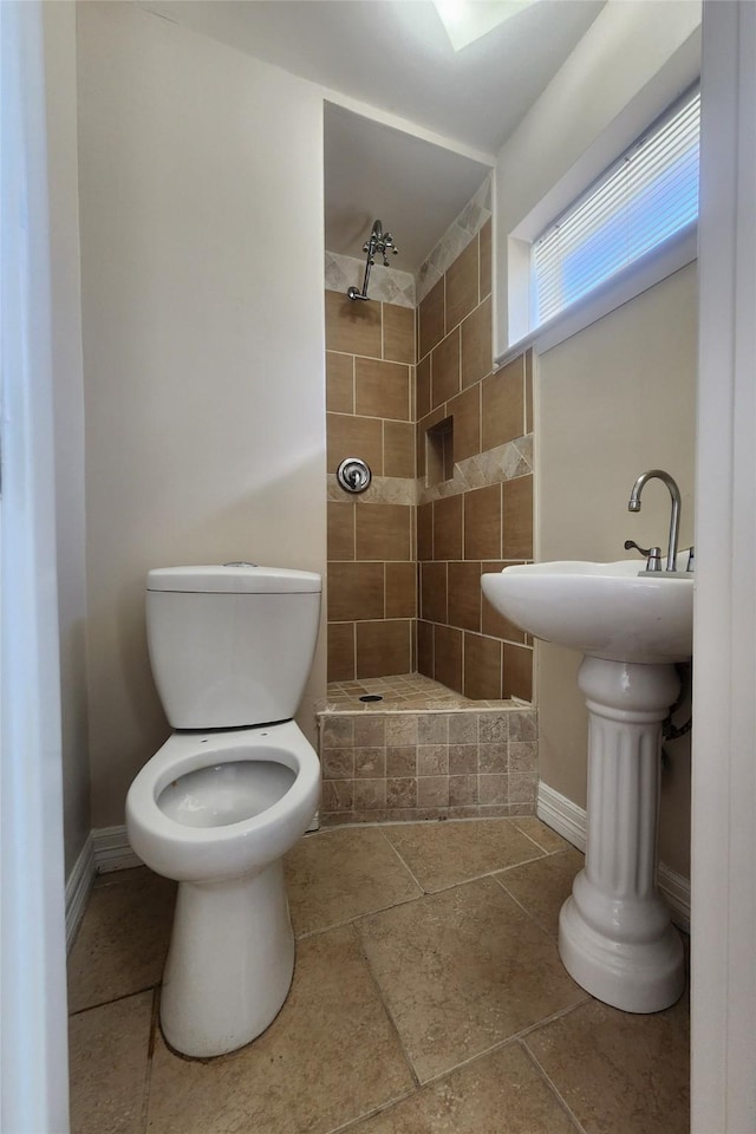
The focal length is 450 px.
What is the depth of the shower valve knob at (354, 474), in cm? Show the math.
Endpoints: (354, 457), (354, 495)
Physical size ≈ 19.0 cm
Apparent size = 495 − 457 = 38 px
Distance = focal length × physical size / apparent size = 450 × 19.0 / 38 = 225.0 cm
